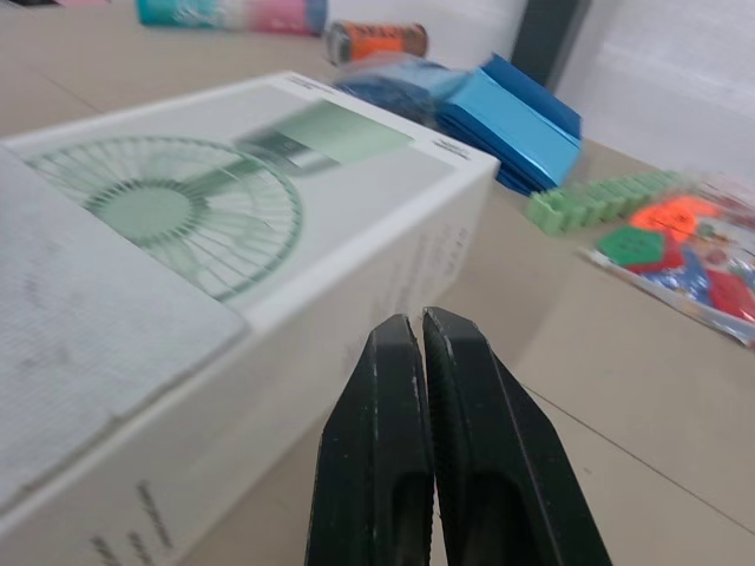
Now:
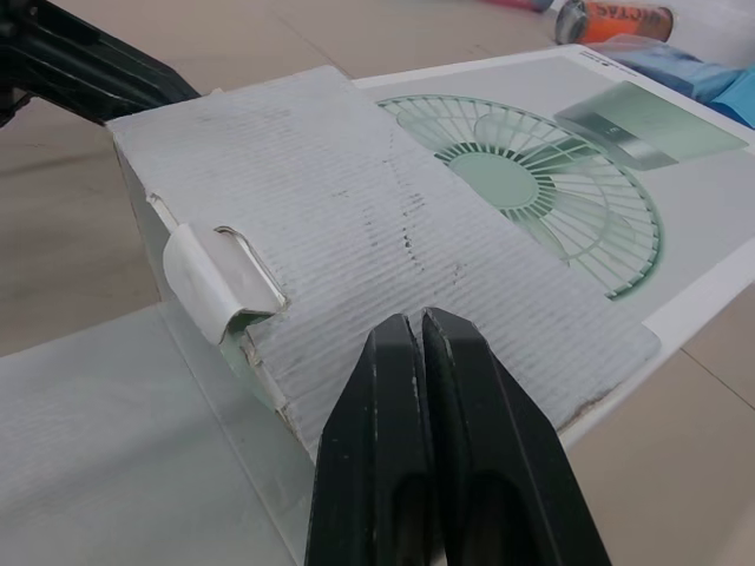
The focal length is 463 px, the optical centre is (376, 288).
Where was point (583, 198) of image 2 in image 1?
[233, 212]
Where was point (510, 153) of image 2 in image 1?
[171, 183]
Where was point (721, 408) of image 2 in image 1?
hidden
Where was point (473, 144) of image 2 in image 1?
[136, 180]
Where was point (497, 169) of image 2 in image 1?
[153, 200]
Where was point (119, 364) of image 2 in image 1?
out of view
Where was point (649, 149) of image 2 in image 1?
[318, 157]
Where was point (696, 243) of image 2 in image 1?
[329, 232]
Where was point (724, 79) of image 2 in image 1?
[456, 82]
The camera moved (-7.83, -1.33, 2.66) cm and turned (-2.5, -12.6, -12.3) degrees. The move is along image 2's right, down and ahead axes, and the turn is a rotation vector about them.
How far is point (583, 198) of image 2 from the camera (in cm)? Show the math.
Same point in image 1: (233, 212)
Lens distortion: small
With the camera's turn undone = (233, 212) rotated by (2.5, 12.6, 12.3) degrees = (358, 177)
Disparity in x = 358 - 583 = -225 px
Pixels from centre = 358 - 376 = -18 px
Depth = (focal length * move right - pixels from centre * move ahead) / disparity = (463 * (-7.83) - (-18) * 2.66) / (-225) = (-3625.29 - (-47.88)) / (-225) = -3577.41 / (-225) = 15.9 cm
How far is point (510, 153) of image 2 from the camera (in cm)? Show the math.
Same point in image 1: (171, 183)
Lens distortion: small
With the camera's turn undone = (171, 183) rotated by (2.5, 12.6, 12.3) degrees = (308, 140)
Disparity in x = 308 - 510 = -202 px
Pixels from centre = 308 - 376 = -68 px
Depth = (focal length * move right - pixels from centre * move ahead) / disparity = (463 * (-7.83) - (-68) * 2.66) / (-202) = (-3625.29 - (-180.88)) / (-202) = -3444.41 / (-202) = 17.1 cm
